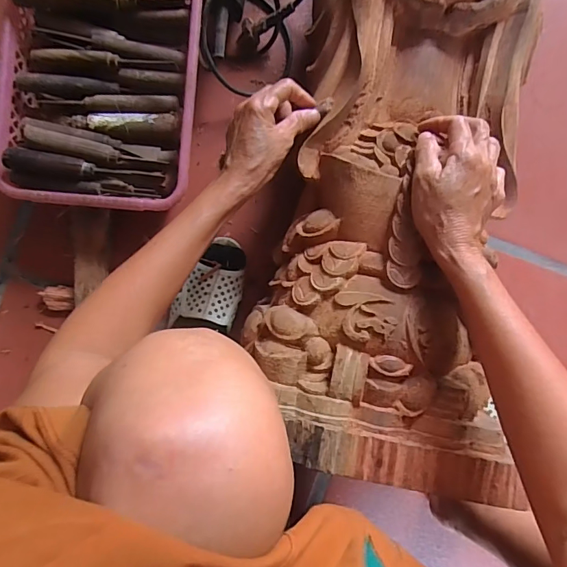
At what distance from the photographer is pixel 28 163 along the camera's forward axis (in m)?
0.491

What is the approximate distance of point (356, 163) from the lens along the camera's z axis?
1.409 feet

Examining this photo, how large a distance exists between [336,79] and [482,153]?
0.174 m

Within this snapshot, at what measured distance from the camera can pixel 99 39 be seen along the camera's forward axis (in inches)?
20.04

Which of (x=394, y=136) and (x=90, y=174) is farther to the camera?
(x=90, y=174)

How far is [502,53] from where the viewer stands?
0.454 m

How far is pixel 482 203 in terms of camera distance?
0.394 m

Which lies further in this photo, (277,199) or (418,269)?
(277,199)

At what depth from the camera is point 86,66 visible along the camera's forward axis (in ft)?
1.677

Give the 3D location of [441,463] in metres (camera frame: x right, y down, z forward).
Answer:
(0.145, 0.165, 0.413)

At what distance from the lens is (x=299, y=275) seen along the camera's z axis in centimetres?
45.1

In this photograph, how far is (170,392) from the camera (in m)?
0.176

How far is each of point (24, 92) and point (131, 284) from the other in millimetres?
342

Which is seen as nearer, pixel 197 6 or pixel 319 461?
pixel 319 461

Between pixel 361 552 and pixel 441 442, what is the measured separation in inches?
6.19

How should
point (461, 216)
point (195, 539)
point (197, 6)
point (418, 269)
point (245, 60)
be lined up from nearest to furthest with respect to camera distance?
point (195, 539) → point (461, 216) → point (418, 269) → point (197, 6) → point (245, 60)

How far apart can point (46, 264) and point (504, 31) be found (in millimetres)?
636

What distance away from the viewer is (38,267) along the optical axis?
1.952ft

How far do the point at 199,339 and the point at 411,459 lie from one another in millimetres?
282

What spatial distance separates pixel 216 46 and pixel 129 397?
1.629 ft

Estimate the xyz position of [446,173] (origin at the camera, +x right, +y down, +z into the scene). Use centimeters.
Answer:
(14.3, -9.7, 38.2)

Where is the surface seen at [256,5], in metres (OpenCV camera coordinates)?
(-0.037, -0.386, 0.582)

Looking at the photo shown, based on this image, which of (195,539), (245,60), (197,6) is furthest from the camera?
(245,60)
